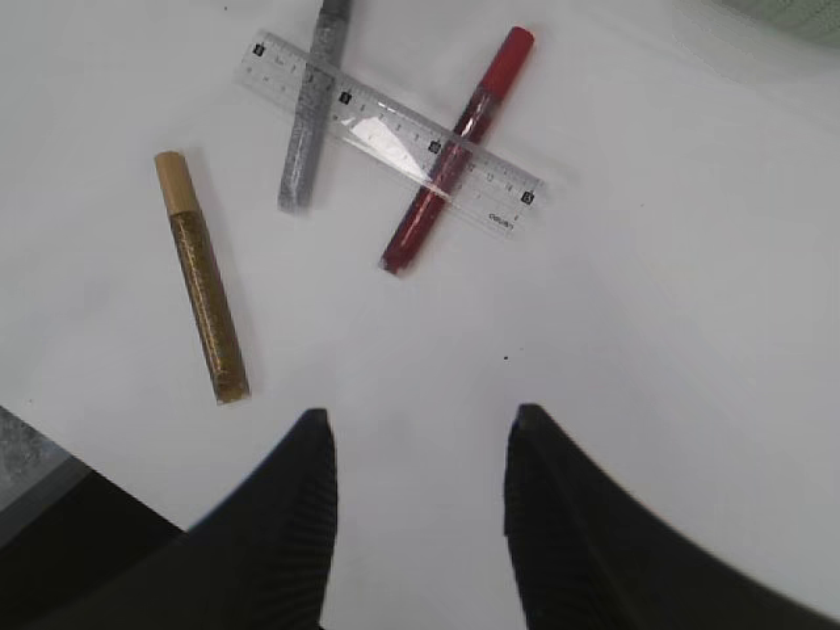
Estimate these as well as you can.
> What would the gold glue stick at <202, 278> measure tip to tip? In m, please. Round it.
I make the gold glue stick at <202, 278> about 0.13 m.
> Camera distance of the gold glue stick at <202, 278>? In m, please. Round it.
Its depth is about 0.32 m.
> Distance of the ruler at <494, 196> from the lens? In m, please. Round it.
0.30 m from the camera.
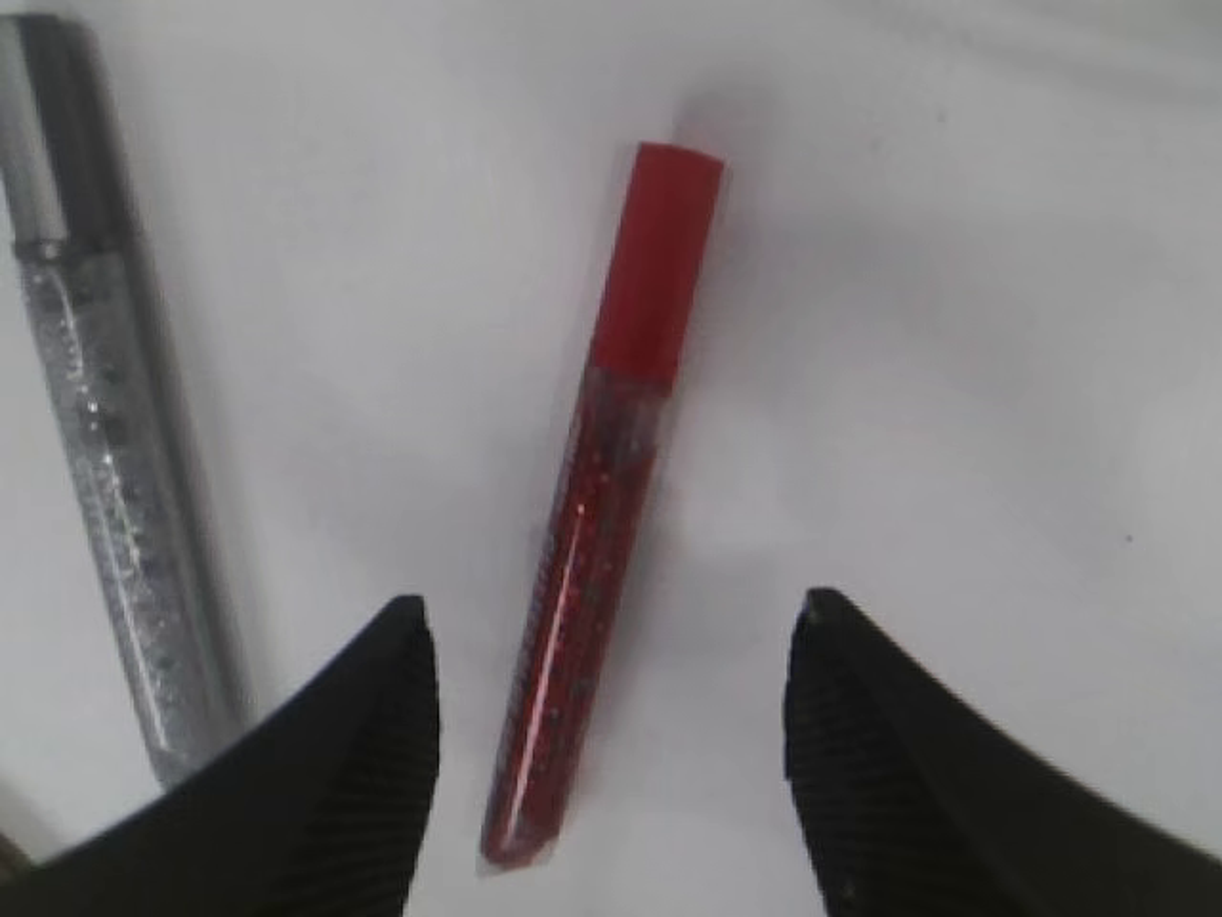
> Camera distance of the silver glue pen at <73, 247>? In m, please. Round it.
Its depth is about 0.14 m.
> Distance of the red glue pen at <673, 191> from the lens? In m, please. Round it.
0.13 m from the camera.
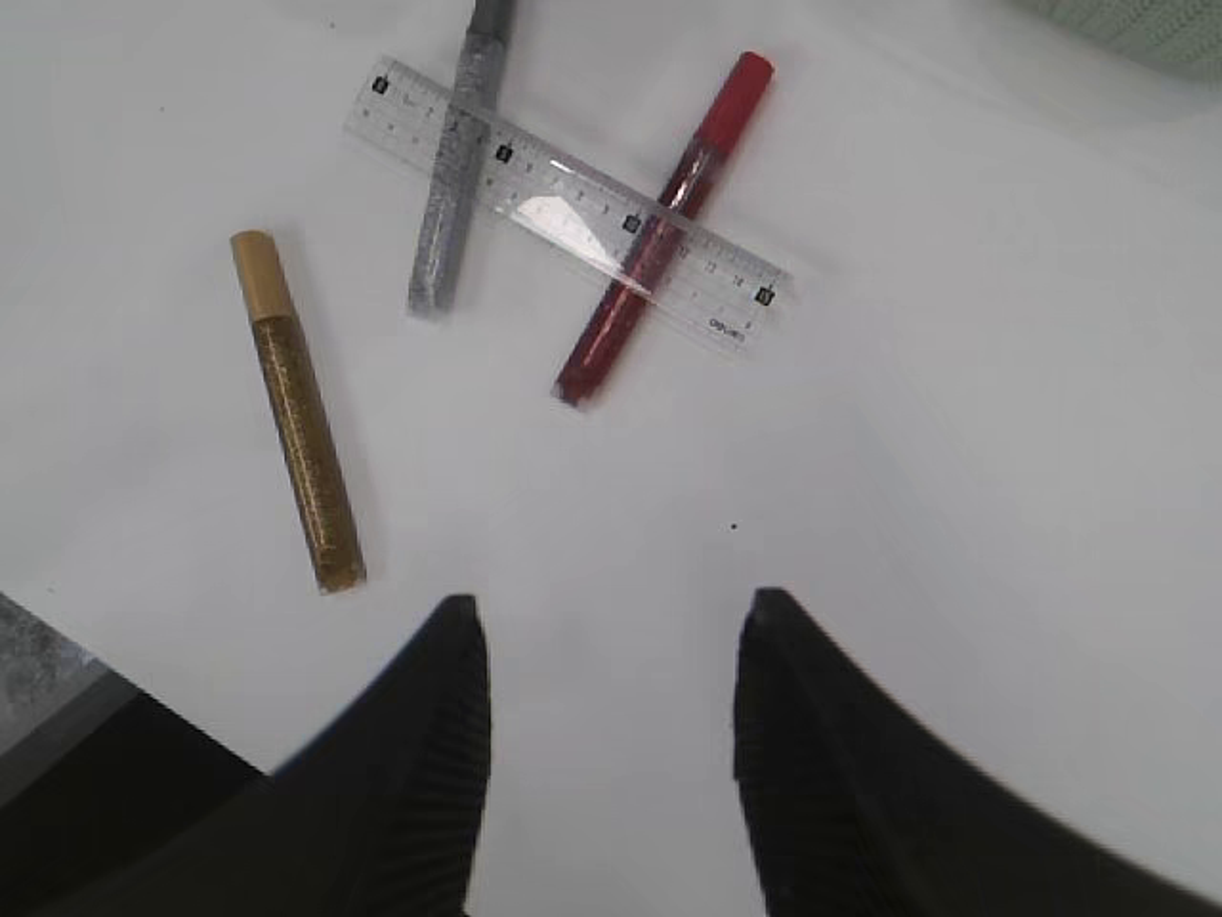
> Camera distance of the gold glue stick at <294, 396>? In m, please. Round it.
Its depth is about 0.33 m.
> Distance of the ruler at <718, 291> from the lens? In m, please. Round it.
0.30 m from the camera.
